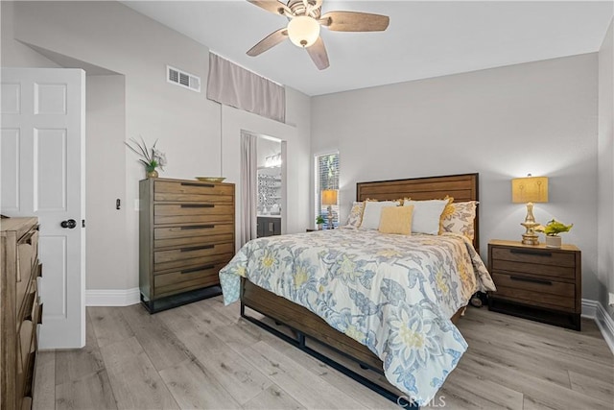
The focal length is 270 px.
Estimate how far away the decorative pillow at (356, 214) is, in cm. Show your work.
Edges: (360, 201), (351, 228)
True size ≈ 40.1 cm
Size in the image = √((360 − 351)² + (228 − 201)²) = 28 px
Distance = focal length × true size ÷ size in the image = 270 × 40.1 ÷ 28 = 386.7 cm
